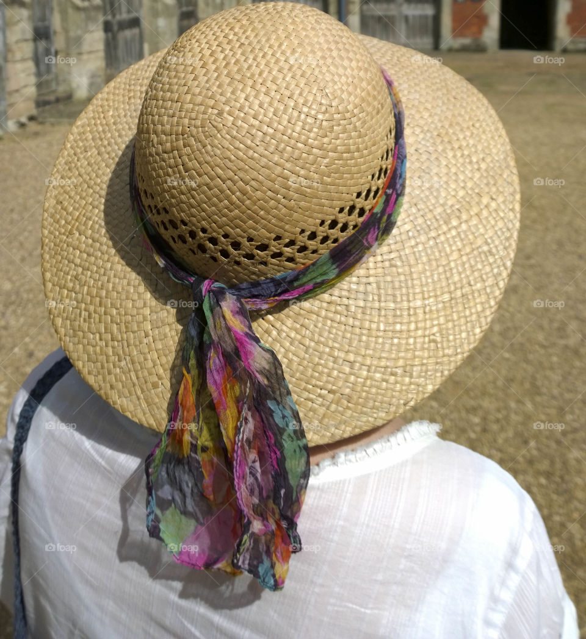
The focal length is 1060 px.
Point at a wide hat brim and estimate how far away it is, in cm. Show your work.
Pixel: (314, 335)
Edges: (44, 288), (515, 242)
Size in the image = √((515 - 44)² + (288 - 242)²) = 473 px
True size ≈ 36.0 cm
Depth = focal length × true size / size in the image = 1060 × 36.0 / 473 = 80.7 cm
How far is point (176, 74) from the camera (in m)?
0.71
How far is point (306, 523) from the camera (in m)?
0.74
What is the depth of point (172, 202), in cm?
71.4
